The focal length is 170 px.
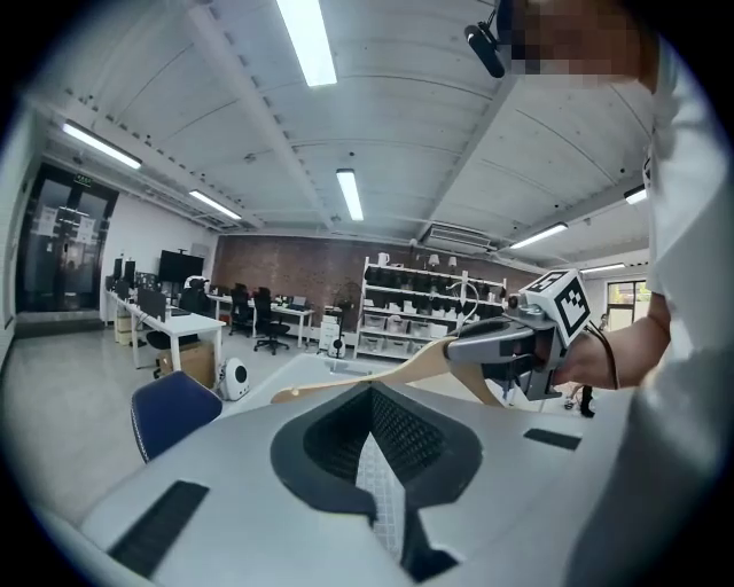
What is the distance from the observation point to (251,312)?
3.538 m

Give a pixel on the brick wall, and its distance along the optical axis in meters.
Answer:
(299, 258), 4.060 meters

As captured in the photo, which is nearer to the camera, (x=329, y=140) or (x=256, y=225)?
(x=329, y=140)

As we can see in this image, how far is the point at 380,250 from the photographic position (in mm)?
3994

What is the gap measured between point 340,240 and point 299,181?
6.437 feet

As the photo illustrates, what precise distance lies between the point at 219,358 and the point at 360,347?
2.498 metres

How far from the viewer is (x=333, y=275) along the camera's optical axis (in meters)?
4.016

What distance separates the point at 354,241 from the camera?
4.028 metres

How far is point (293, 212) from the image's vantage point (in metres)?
3.597

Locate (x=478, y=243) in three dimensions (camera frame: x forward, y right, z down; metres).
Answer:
(3.119, 2.289, -1.069)

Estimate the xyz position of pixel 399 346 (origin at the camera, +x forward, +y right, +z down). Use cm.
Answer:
(334.6, 65.6, 101.5)

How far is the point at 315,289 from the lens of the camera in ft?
13.187

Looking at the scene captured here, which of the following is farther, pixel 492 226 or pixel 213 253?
pixel 213 253

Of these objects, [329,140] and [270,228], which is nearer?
[329,140]

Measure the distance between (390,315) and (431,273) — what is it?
119.6 centimetres

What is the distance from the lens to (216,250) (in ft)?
13.660

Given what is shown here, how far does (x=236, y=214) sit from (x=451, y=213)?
412.1 cm

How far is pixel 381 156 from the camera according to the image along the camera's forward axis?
1.745m
